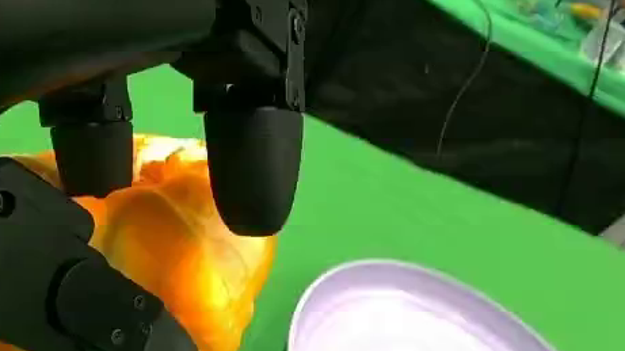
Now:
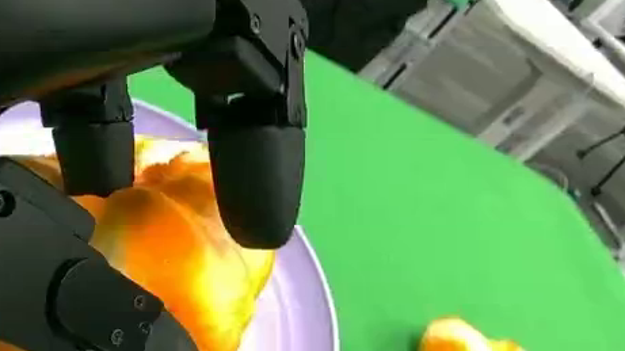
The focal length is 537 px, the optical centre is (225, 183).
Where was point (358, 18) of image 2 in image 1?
[596, 180]
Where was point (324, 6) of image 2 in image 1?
[557, 168]
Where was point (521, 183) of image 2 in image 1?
out of view
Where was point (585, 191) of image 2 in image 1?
out of view
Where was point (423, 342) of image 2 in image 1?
out of view
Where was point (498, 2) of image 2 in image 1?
out of view
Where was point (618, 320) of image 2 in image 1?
out of view
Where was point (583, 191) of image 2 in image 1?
out of view
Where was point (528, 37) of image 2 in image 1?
out of view
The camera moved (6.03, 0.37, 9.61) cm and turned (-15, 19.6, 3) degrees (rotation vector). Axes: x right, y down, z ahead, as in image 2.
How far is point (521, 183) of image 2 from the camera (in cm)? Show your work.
In image 1: out of view, so can't triangulate
Depth by eye ~ 56.0 cm
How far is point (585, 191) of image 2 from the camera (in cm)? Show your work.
In image 1: out of view, so can't triangulate
Depth by eye ~ 320.1 cm
